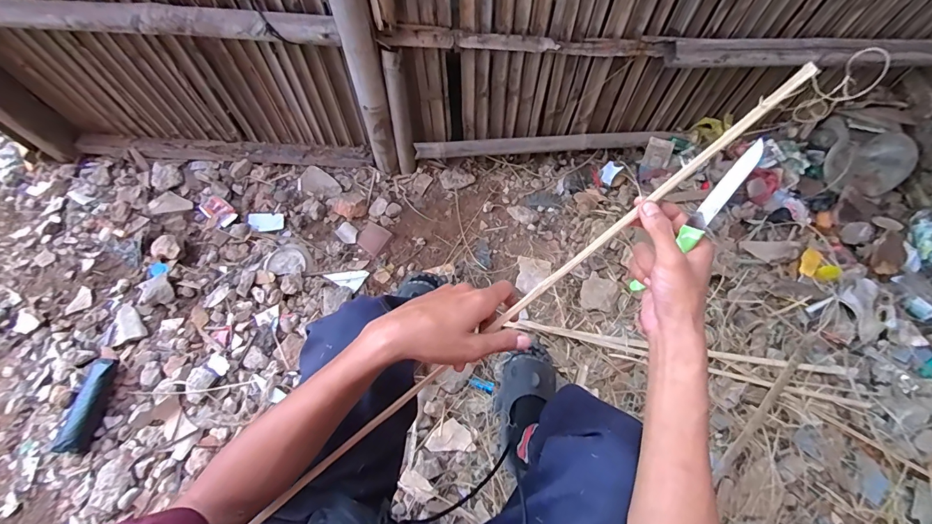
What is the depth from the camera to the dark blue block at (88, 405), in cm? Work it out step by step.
Edges: (112, 359), (67, 452)
Actual size across the view ~ 24.4 cm
Size in the image = sqrt((112 - 67)**2 + (452 - 359)**2) = 103 px
Focal length ~ 400 px
Distance = focal length * actual size / size in the image = 400 * 24.4 / 103 = 94.8 cm
